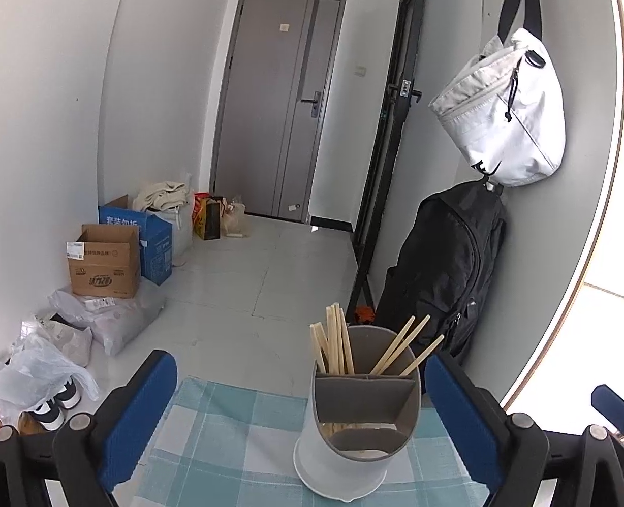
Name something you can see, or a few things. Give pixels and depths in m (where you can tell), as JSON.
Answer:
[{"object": "white bag", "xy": [508, 122], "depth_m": 0.346}, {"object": "black backpack", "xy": [447, 270], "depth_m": 0.505}, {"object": "utensil holder", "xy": [359, 424]}, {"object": "blue checked cloth", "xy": [229, 473], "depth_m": 0.281}]

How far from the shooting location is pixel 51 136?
27.79 inches

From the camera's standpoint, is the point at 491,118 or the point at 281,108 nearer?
the point at 491,118

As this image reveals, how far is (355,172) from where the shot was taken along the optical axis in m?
2.448

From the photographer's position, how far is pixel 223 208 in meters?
1.977

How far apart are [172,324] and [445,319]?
3.272ft

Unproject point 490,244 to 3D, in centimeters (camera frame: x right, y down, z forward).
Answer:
(32.2, -2.1, 50.2)

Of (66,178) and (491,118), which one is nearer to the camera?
(491,118)

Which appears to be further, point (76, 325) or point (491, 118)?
point (76, 325)

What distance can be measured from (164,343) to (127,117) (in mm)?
1044

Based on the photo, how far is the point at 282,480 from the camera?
0.940 ft

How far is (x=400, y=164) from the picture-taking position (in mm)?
1364

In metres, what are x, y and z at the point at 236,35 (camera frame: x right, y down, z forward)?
(-0.586, -1.776, 2.031)

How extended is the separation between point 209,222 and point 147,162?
56.4cm

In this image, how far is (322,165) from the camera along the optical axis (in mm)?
2453

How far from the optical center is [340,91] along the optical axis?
220.5 centimetres

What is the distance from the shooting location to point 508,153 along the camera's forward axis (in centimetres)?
41.1

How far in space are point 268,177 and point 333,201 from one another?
57.0 cm
